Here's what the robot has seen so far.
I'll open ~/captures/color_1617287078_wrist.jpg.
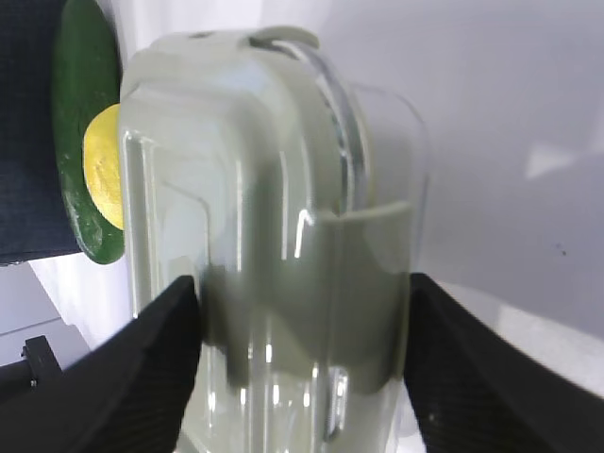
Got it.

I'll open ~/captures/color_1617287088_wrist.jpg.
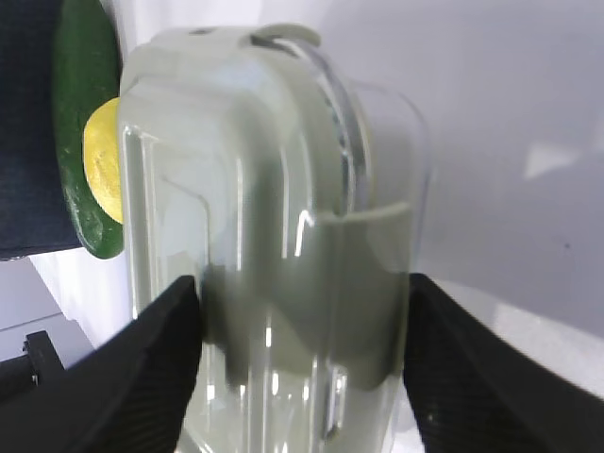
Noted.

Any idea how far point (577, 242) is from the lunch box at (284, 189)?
Looks like 6.8 cm.
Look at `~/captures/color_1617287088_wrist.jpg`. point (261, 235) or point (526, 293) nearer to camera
It looks like point (261, 235) is nearer.
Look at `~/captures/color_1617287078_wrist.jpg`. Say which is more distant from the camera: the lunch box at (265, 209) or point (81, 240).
That would be point (81, 240).
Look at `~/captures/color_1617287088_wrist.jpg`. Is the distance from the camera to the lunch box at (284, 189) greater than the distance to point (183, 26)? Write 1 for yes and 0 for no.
0
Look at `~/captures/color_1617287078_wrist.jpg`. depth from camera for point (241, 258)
It's about 9.8 cm away.
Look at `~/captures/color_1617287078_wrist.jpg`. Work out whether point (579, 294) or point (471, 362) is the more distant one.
That's point (579, 294).
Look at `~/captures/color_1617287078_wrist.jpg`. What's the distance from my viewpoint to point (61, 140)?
29.3 cm.
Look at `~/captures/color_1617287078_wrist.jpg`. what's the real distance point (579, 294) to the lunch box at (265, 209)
~7.4 cm
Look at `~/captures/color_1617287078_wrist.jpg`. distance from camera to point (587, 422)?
Roughly 6.1 cm.
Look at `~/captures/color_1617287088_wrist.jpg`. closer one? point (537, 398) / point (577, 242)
The closer one is point (537, 398).
